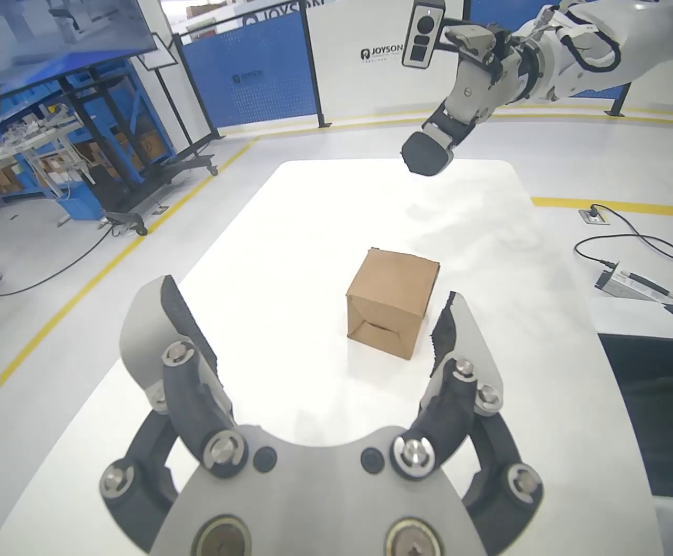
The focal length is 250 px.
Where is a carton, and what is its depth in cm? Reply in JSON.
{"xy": [390, 309], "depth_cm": 24.5}
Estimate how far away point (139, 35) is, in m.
1.759
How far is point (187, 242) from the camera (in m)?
1.683
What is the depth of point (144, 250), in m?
1.721
